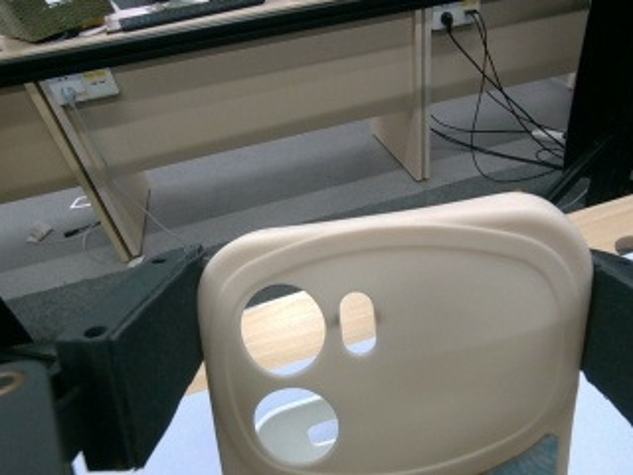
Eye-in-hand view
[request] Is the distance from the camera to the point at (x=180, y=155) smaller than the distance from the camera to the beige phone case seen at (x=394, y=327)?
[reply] No
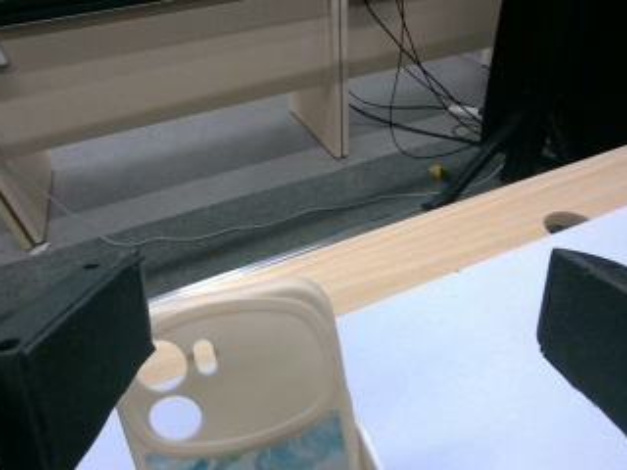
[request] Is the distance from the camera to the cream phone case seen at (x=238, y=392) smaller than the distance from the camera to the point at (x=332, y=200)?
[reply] Yes
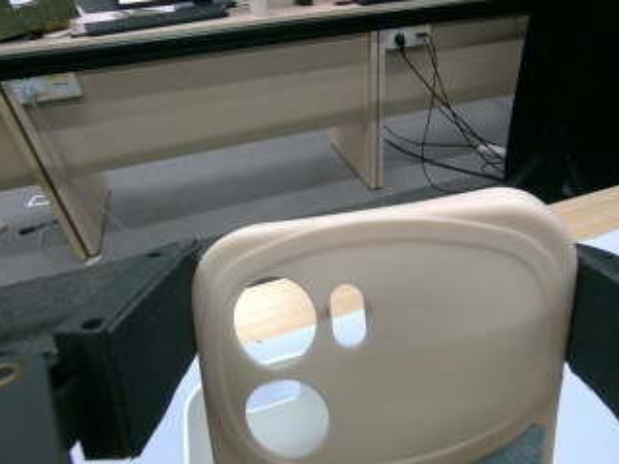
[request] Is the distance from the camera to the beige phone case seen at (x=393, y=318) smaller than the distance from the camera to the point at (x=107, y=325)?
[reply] No
